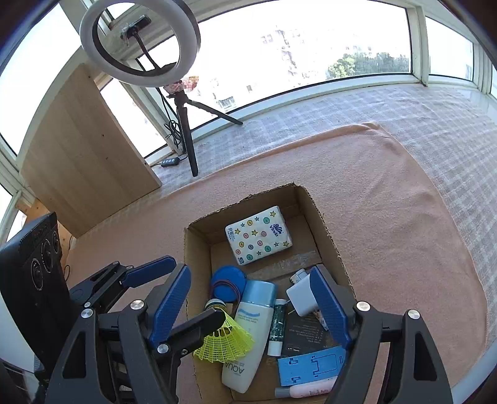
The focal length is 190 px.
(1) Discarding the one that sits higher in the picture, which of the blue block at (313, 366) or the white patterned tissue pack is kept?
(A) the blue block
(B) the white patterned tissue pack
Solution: (A) the blue block
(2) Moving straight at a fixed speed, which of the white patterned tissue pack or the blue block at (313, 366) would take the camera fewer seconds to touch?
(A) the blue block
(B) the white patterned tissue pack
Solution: (A) the blue block
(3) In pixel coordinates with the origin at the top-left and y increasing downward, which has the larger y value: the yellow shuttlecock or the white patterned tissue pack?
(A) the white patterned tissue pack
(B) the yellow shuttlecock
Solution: (B) the yellow shuttlecock
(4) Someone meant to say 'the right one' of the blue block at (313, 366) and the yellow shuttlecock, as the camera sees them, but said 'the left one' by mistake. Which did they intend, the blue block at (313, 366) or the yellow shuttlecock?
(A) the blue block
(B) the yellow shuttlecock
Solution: (A) the blue block
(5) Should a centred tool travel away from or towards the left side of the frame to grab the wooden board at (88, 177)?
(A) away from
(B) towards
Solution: (B) towards
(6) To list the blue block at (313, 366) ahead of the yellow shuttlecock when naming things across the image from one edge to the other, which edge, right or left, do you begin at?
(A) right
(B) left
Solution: (A) right
